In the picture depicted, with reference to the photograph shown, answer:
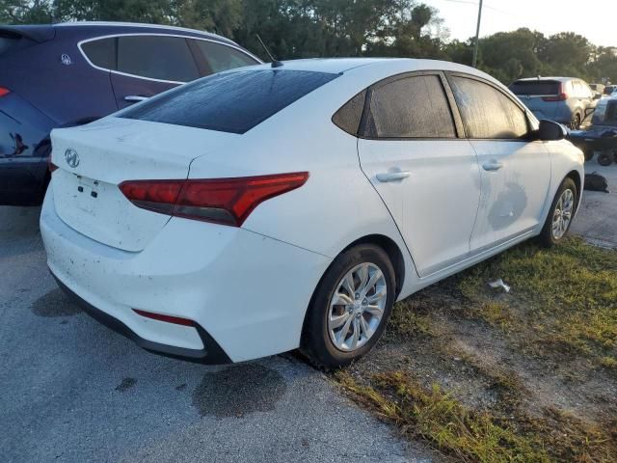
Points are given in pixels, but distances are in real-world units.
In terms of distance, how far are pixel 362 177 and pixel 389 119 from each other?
0.50 metres

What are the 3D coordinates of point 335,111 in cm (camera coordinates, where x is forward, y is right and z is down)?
(259, 14, -59)

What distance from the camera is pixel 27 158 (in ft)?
13.0

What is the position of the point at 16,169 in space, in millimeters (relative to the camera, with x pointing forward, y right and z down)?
(3943, -2196, -468)

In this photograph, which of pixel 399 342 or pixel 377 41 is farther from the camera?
pixel 377 41

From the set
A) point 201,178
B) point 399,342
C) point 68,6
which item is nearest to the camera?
point 201,178

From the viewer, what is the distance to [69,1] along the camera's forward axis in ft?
66.0

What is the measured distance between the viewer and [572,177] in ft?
15.7

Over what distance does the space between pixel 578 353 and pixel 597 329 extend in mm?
359

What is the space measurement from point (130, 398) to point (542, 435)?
1923 millimetres

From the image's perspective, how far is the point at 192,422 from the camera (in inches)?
94.0

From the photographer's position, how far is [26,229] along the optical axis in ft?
16.0

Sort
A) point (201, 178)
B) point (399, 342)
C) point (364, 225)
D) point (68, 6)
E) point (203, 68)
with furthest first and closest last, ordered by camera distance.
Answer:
point (68, 6), point (203, 68), point (399, 342), point (364, 225), point (201, 178)

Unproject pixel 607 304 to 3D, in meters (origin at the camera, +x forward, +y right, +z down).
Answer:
(3.64, 2.08, 0.51)

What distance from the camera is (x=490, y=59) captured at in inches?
1730

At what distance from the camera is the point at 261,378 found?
107 inches

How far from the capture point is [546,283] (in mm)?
3957

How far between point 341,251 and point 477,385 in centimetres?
101

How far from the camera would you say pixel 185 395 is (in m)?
2.59

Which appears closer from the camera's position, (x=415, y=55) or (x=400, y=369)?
(x=400, y=369)

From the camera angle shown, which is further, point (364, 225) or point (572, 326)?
point (572, 326)

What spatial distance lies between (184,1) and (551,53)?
169ft

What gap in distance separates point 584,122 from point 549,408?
15.2 m
